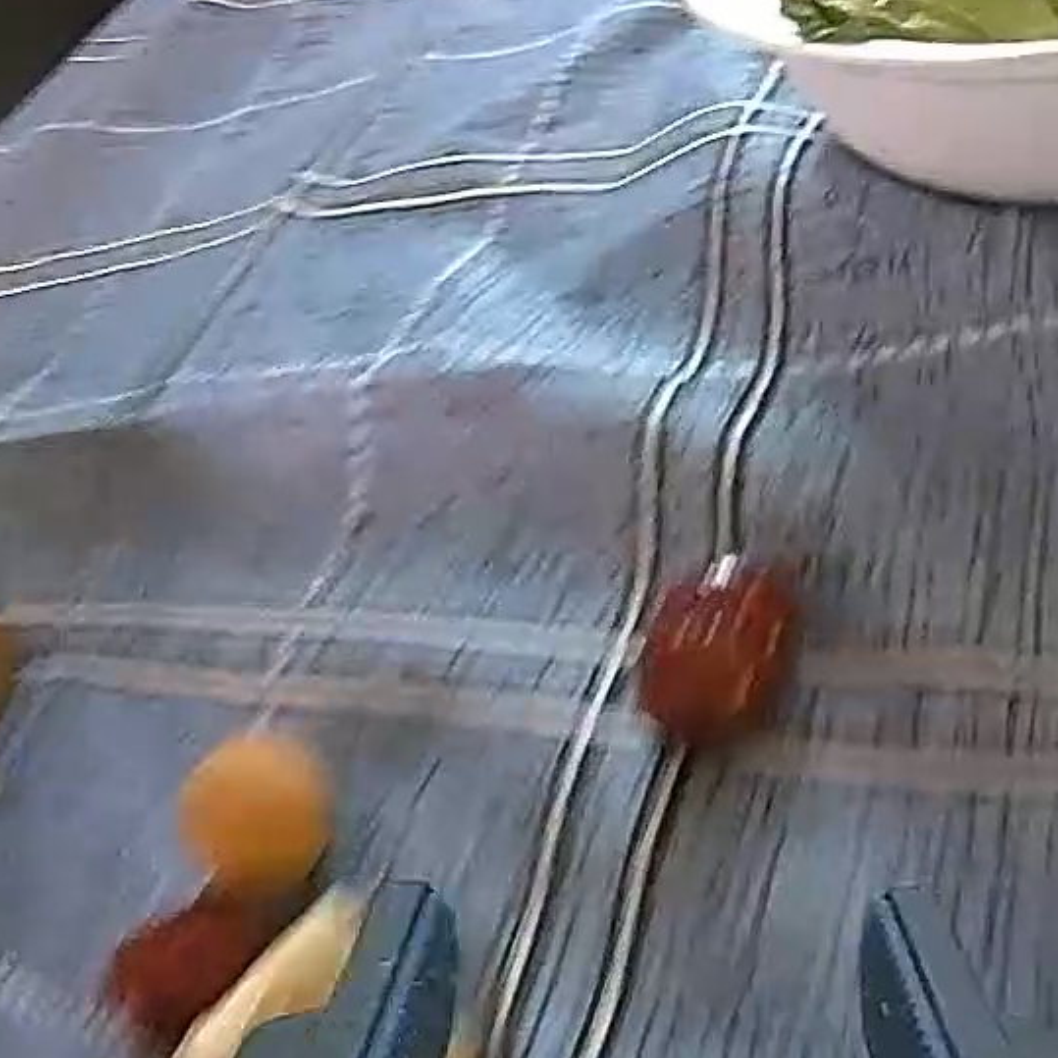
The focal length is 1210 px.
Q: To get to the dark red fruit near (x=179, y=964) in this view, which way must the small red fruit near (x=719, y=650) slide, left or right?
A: Left
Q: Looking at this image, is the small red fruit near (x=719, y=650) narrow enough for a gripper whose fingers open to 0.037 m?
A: Yes
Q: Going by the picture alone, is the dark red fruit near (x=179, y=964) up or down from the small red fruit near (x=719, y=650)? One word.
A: Down
